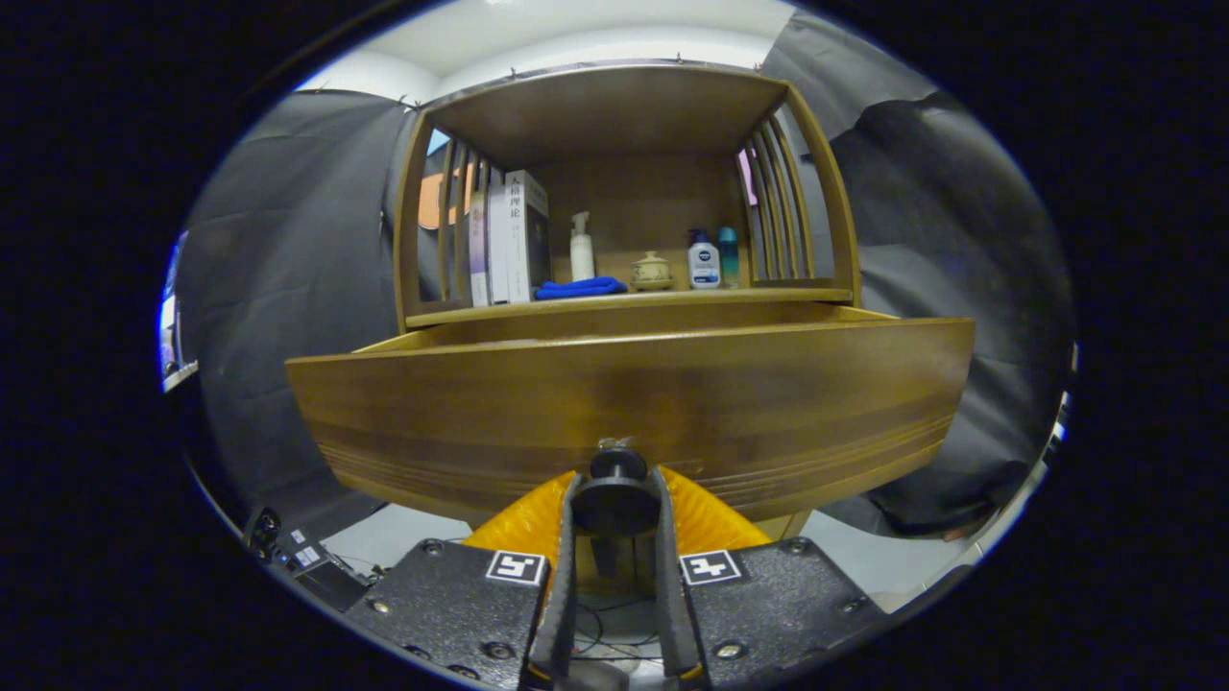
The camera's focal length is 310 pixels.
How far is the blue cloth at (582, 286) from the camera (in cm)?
51.7
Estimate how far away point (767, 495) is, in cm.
14.6
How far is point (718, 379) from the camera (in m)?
0.131
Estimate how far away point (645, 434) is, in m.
0.137
